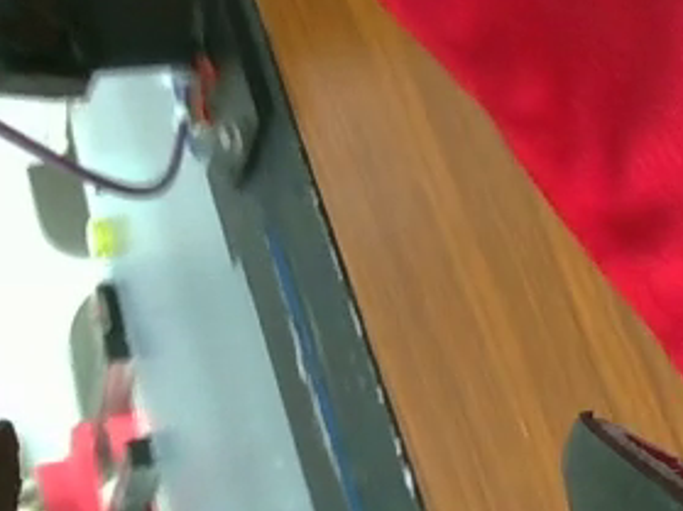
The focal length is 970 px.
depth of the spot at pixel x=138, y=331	0.880 meters.
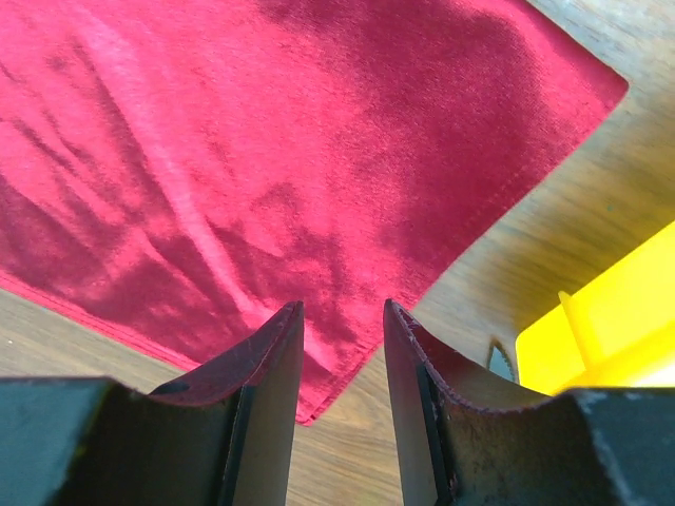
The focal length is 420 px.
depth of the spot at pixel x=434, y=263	0.173 meters.
